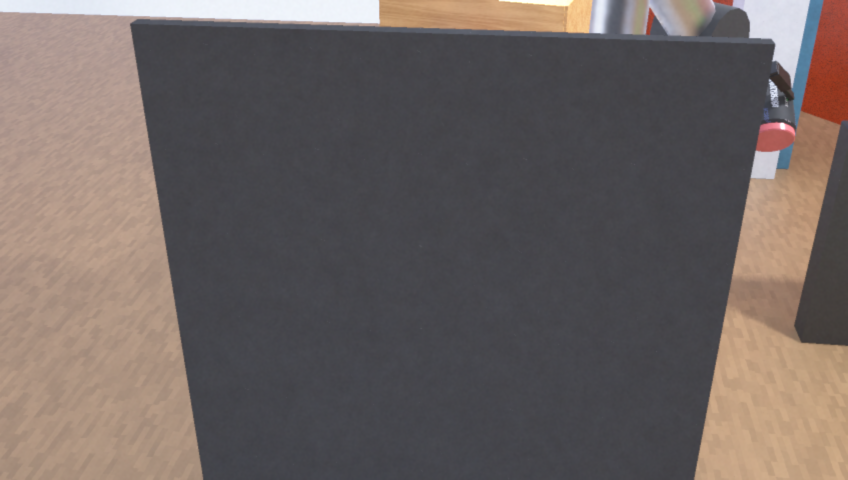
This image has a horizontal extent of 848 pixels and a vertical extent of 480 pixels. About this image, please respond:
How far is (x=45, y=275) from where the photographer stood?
3.11 metres

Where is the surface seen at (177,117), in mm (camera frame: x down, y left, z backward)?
(-137, 276, -998)

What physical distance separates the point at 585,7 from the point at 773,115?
54.3 cm

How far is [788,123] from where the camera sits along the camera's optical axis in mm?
1553

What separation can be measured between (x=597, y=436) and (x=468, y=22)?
3.325ft

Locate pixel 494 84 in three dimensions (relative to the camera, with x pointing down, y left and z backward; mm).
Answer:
(-163, -74, -933)

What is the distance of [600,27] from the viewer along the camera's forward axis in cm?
124.8

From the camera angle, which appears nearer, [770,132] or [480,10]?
[770,132]

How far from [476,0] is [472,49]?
95.7 centimetres

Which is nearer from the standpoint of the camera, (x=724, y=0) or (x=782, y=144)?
(x=782, y=144)

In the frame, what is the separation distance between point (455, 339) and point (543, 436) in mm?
182

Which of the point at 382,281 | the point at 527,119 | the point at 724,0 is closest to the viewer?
the point at 527,119

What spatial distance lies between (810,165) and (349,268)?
11.132ft

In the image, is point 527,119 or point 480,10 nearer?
point 527,119

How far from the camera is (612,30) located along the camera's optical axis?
123.9cm

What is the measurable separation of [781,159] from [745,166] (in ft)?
10.43

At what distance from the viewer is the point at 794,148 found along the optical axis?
4095mm

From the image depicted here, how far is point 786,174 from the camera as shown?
384.1cm

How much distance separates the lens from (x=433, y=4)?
186.5cm

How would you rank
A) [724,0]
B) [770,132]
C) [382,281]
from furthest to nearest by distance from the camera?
[724,0] > [770,132] > [382,281]

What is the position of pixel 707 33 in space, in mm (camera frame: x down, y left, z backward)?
(-315, -432, -1361)

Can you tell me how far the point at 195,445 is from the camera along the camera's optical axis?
7.672ft

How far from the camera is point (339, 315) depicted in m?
1.10
